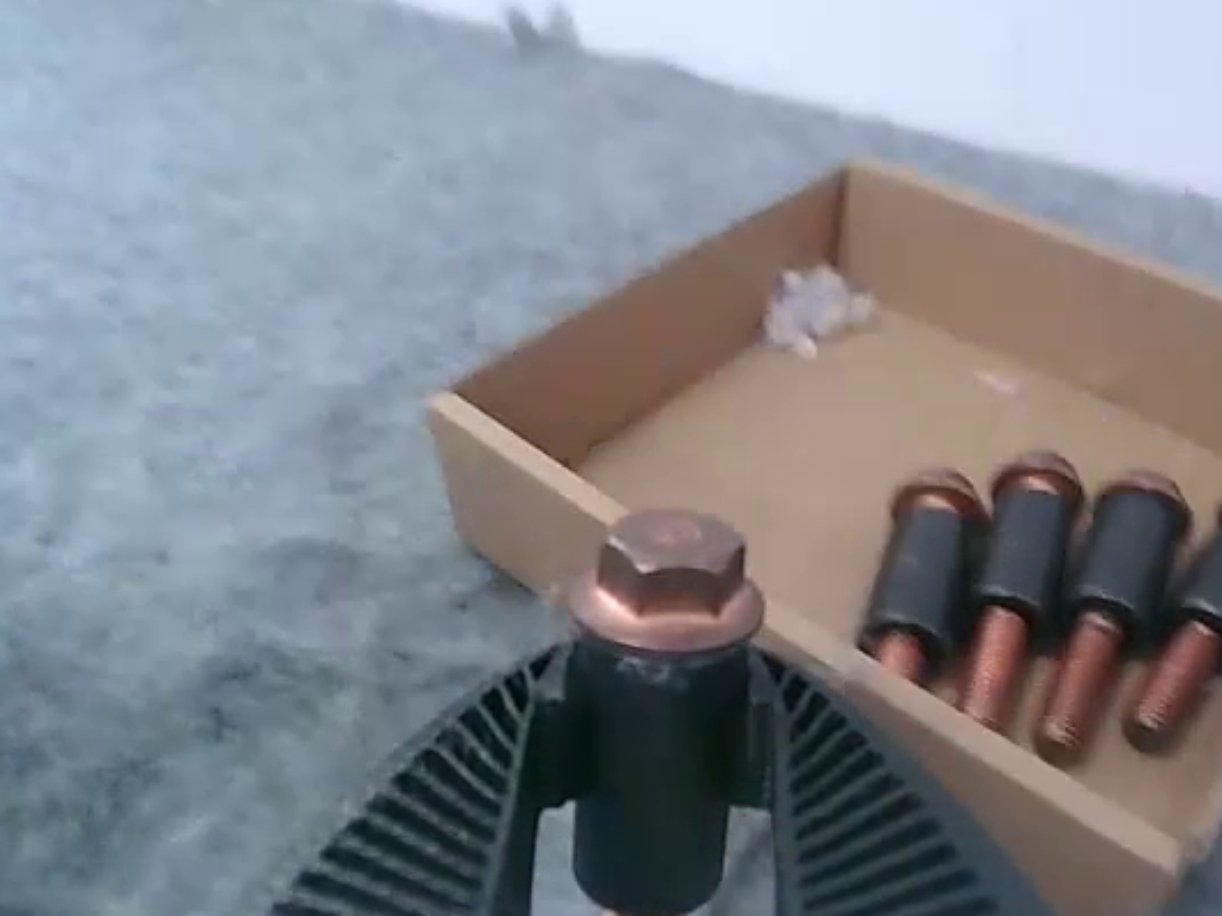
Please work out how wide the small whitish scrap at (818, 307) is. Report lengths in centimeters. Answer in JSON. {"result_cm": 2.4}
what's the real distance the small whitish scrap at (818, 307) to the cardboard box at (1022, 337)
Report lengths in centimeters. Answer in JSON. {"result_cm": 5.9}
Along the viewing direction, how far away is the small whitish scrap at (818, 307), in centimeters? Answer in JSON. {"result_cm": 31.3}
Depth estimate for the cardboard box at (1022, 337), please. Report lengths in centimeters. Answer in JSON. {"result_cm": 30.0}
